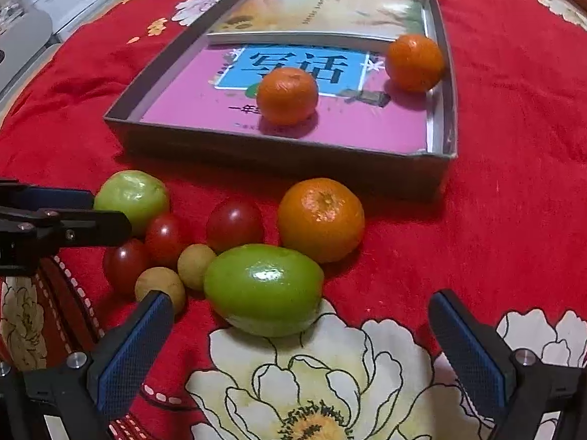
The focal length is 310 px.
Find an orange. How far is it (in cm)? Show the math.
Pixel: (321, 217)
Edge pixels: (282, 200), (361, 238)
Size in the image = √((361 - 282)² + (238 - 200)²) = 88 px
True size ≈ 4.1 cm
Distance from the camera = focal length · true size / size in the image = 310 · 4.1 / 88 = 14.4 cm
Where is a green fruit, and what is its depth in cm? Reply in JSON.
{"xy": [265, 290], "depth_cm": 11.9}
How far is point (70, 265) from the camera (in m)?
0.160
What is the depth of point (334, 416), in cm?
10.8
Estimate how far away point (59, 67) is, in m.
0.321
